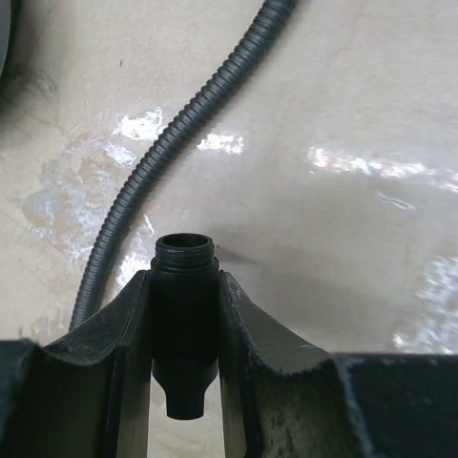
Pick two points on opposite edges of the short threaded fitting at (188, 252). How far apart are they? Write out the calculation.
Physical span ≈ 1.9 cm
Edges: (156, 252), (214, 252)
Span in the image = 214 - 156 = 58 px
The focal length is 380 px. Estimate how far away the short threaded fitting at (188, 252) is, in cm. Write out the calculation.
Distance from the camera = focal length × physical span / span in the image = 380 × 1.9 / 58 = 12.4 cm
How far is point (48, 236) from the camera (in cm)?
24.1
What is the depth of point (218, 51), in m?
0.188
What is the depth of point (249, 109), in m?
0.185
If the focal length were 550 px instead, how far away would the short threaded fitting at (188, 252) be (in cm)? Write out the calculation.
Distance from the camera = focal length × physical span / span in the image = 550 × 1.9 / 58 = 18.0 cm
